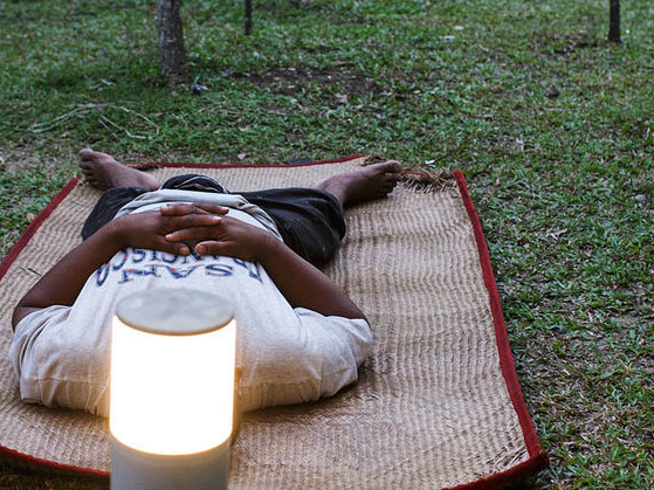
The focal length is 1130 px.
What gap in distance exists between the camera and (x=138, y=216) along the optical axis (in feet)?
10.0

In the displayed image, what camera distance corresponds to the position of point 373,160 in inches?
181

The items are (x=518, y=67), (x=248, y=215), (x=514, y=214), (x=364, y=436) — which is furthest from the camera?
(x=518, y=67)

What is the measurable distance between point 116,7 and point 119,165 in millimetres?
4586

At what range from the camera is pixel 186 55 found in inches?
257

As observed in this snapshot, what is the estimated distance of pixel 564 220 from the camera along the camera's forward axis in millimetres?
4294

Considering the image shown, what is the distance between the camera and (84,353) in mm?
2804

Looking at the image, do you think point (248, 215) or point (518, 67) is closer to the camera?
point (248, 215)

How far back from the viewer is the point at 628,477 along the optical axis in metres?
2.68

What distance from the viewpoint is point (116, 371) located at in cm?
162

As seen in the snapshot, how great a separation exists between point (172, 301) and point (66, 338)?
50.7 inches

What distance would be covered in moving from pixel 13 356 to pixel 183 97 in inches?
123

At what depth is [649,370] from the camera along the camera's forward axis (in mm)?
3207

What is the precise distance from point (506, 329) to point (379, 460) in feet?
2.35

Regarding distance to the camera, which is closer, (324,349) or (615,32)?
(324,349)

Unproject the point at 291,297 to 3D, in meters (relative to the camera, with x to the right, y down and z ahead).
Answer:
(-0.10, 0.14, 3.15)

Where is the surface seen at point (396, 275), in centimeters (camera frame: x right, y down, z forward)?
(23, 10, 374)

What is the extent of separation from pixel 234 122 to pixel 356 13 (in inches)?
114

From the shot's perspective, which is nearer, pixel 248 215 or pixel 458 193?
pixel 248 215

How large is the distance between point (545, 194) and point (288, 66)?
243 cm

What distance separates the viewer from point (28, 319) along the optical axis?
2.99 meters

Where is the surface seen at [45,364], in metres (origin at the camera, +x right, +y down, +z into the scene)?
(-0.71, 0.30, 2.84)

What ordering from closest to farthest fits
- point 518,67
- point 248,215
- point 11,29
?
point 248,215
point 518,67
point 11,29
